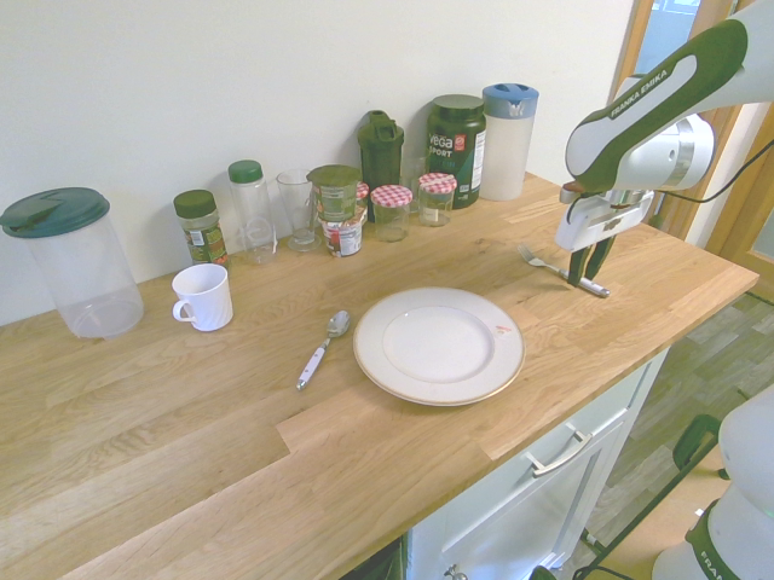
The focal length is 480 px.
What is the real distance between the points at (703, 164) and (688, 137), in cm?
4.1
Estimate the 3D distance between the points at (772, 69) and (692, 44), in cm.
7.4
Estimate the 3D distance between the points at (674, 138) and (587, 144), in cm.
10.2
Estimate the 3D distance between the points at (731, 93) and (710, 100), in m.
0.02
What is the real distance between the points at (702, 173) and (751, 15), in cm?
21.6
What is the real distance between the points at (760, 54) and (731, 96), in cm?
4.0
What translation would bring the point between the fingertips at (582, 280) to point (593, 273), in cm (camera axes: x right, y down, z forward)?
2.2, -1.3, 0.5
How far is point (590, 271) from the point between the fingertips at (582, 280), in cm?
2.7
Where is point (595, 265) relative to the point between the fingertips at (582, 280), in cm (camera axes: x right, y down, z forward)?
2.2, -2.8, -0.5
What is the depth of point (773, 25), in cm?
39.9
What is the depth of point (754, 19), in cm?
41.2
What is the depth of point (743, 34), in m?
0.41
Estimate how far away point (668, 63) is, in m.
0.48
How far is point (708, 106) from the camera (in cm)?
46.3
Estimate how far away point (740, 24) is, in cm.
41.8
